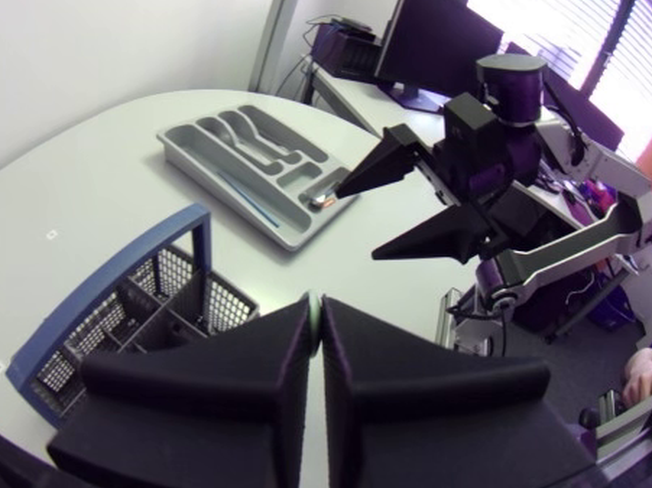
measured depth of the spot at pixel (467, 83) - 1336 mm
depth reading for the spot at pixel (127, 129) - 613 mm
the spot at pixel (519, 116) depth from viewpoint - 236 mm
camera depth of the spot at pixel (210, 153) - 609 mm
depth at the spot at pixel (36, 182) - 426 mm
foreground pick, the spot at pixel (489, 312) vs the spot at pixel (282, 256) - the spot at pixel (489, 312)
